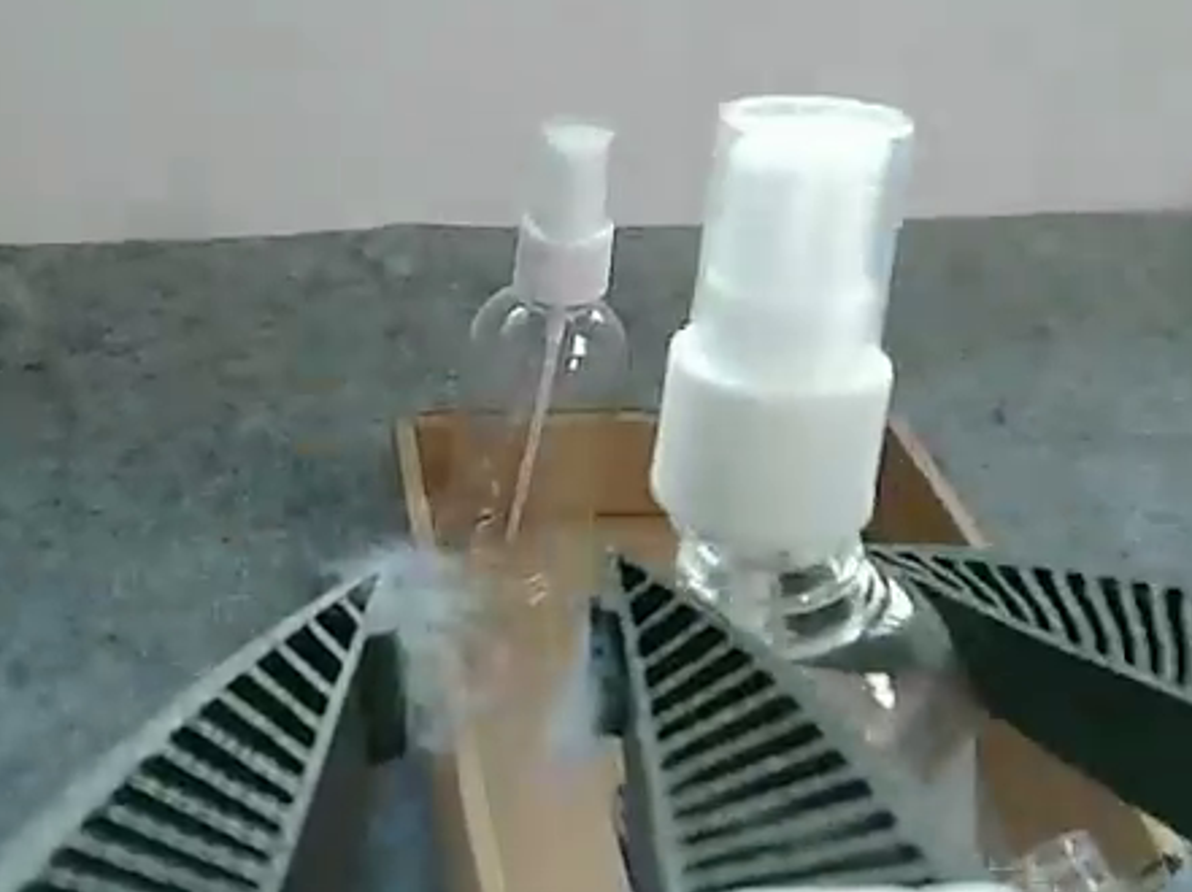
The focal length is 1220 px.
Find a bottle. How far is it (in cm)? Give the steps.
Location: (779, 368)
Edges: (666, 376), (891, 377)
Size in the image = sqrt((891 - 666)**2 + (377 - 376)**2) = 225 px
True size ~ 2.2 cm
Depth = focal length * true size / size in the image = 1220 * 2.2 / 225 = 11.9 cm
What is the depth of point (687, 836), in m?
0.090
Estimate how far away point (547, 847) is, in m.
0.288
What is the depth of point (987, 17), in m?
0.493
